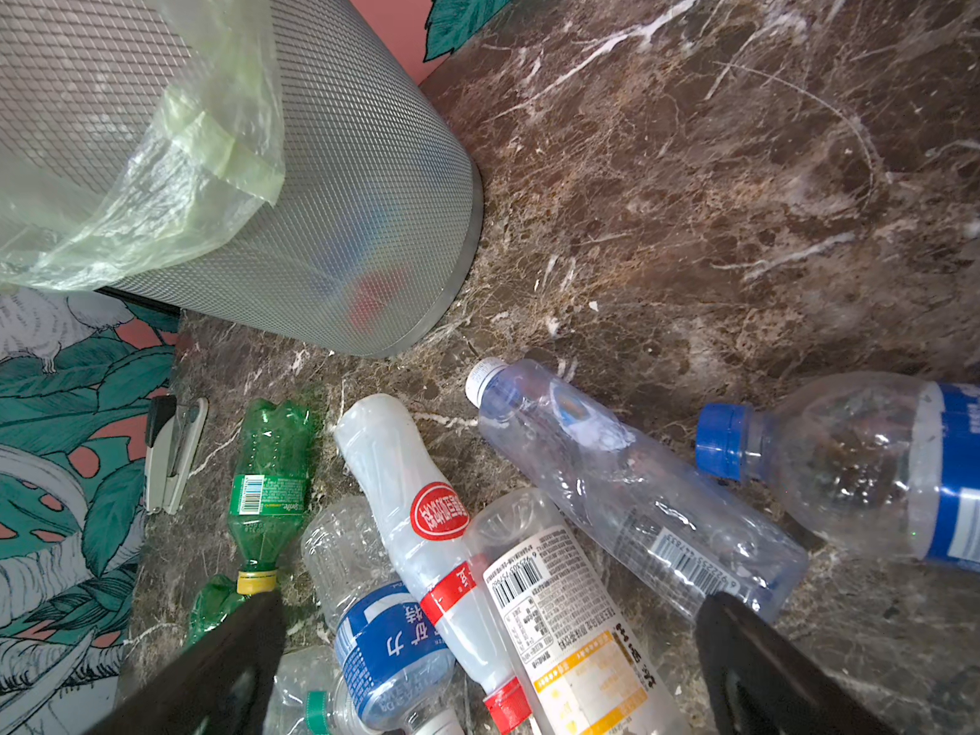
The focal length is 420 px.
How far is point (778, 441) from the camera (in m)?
0.158
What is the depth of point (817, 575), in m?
0.179
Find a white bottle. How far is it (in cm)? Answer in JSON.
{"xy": [601, 690], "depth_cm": 17.1}
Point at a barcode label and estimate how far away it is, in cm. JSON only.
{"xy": [672, 551], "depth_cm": 16.5}
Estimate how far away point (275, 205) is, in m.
0.225
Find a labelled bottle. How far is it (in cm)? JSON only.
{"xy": [906, 466], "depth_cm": 13.0}
